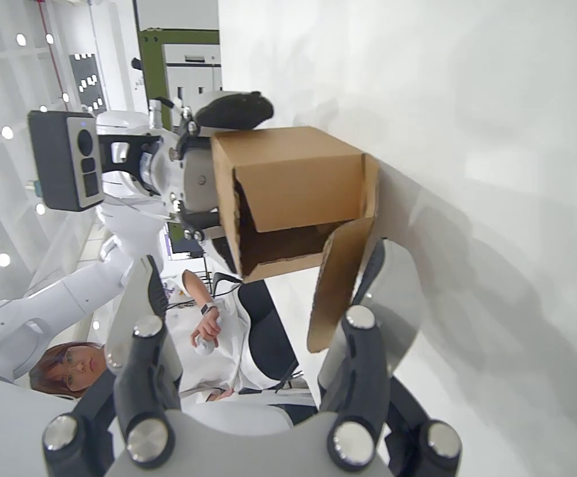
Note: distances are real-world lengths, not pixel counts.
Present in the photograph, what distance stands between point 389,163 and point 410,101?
1.17 inches

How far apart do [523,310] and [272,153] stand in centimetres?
13.2

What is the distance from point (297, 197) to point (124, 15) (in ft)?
21.657

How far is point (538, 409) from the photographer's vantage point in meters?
0.087

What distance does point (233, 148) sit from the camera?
0.530 ft

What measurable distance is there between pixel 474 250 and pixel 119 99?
6825 mm

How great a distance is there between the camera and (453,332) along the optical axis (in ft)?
0.389

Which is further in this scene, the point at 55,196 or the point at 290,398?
the point at 290,398

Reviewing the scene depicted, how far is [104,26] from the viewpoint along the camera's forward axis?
4494mm

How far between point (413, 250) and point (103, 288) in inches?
22.16

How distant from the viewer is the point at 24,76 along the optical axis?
13.392ft

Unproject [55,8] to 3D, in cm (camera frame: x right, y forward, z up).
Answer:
(-426.4, 427.5, 425.9)

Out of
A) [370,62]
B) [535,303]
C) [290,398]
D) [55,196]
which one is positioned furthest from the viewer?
[290,398]

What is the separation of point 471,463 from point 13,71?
663.9cm

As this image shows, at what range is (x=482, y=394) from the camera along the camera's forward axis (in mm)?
108

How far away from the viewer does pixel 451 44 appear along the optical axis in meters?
0.100

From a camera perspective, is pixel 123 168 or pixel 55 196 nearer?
pixel 55 196

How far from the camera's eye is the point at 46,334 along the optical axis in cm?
46.0

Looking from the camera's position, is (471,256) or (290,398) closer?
(471,256)

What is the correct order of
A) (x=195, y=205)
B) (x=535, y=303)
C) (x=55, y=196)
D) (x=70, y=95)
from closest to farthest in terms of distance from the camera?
(x=535, y=303) < (x=55, y=196) < (x=195, y=205) < (x=70, y=95)

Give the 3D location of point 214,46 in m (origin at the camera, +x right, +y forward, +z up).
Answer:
(-0.375, 1.327, 0.980)

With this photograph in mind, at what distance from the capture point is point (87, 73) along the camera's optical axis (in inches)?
192.18

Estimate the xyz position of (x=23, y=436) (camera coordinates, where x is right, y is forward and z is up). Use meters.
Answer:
(-0.323, 0.270, -0.243)
